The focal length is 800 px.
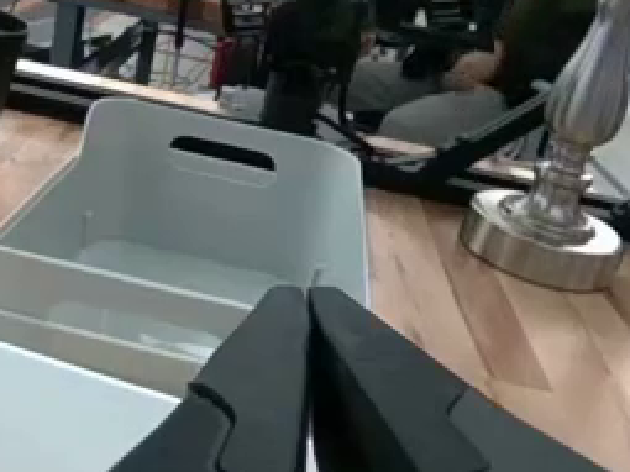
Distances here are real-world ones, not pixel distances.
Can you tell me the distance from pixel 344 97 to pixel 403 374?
0.69 metres

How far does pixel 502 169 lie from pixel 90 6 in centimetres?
128.7

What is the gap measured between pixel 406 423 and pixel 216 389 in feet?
0.06

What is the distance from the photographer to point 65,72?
2.802 feet

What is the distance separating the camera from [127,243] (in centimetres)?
54.6

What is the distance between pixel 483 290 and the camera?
0.62m

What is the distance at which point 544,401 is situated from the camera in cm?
49.3

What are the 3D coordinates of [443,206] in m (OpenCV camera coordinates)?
(0.120, -0.030, 0.779)

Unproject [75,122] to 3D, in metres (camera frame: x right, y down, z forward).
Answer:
(-0.234, -0.111, 0.756)

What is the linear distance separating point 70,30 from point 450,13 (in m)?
1.53

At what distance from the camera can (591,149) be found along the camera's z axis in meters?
0.67

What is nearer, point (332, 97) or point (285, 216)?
point (285, 216)

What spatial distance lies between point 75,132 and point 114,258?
0.832 feet

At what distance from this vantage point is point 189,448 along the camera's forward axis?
0.06 m

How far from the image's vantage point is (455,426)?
6.8 cm

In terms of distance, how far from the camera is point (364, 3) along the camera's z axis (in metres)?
0.58

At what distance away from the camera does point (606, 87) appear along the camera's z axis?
64.4 cm

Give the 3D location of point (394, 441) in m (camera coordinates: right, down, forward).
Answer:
(0.006, 0.017, 0.068)
